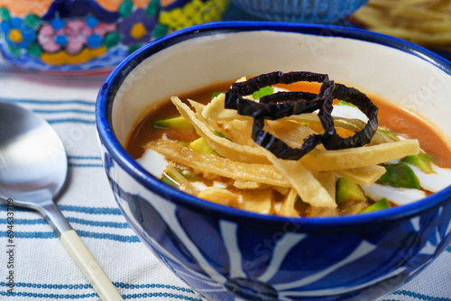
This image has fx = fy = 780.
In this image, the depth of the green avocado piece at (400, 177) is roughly 32 centimeters.
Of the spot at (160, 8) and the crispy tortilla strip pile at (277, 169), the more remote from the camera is the spot at (160, 8).
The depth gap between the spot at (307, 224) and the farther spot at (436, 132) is 12 centimeters.
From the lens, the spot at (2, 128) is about 41 centimeters away.
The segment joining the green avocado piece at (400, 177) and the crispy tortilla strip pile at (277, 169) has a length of 6 centimeters.
